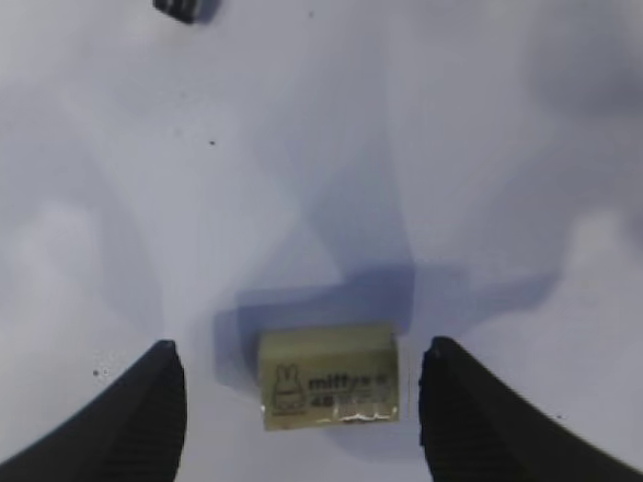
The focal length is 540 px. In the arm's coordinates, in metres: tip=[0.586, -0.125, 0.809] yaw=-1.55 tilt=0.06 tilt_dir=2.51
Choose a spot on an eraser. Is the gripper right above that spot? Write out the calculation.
Eraser: pixel (329, 391)
Spot straight below the gripper: (300, 354)
Offset right in the image ~ 0.007 m
Offset up in the image ~ -0.009 m
Image right, in the arm's axes = (cos(yaw), sin(yaw)) = (cos(-1.55), sin(-1.55)) = (0.021, -1.000)
Image up, in the arm's axes = (-sin(yaw), cos(yaw)) = (1.000, 0.021)
Move = offset right * image right + offset up * image up = 0.007 * (0.021, -1.000) + (-0.009) * (1.000, 0.021) = (-0.009, -0.007) m
New position = tip + move = (0.586, -0.125) + (-0.009, -0.007) = (0.577, -0.132) m
Length of the move = sqrt((-0.009)**2 + (-0.007)**2) = 0.011 m
Lined up (within 0.02 m)? 0.011 < 0.02, so yes
